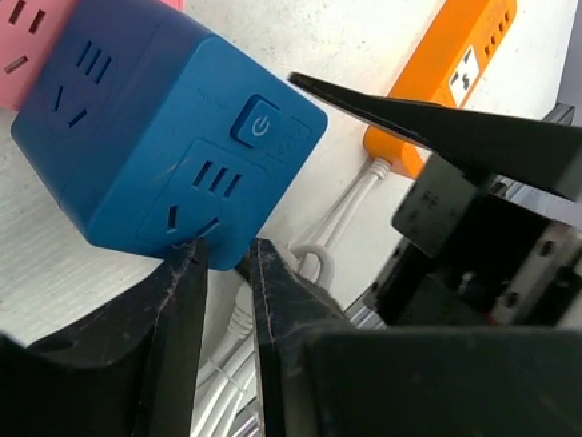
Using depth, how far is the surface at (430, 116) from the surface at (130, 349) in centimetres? 15.7 cm.
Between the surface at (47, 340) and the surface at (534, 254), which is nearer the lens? The surface at (47, 340).
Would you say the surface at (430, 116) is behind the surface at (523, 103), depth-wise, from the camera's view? No.
